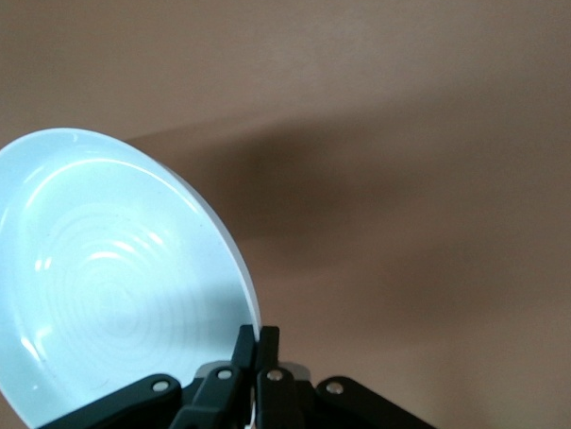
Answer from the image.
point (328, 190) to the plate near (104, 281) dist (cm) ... 34
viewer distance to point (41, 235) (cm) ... 20
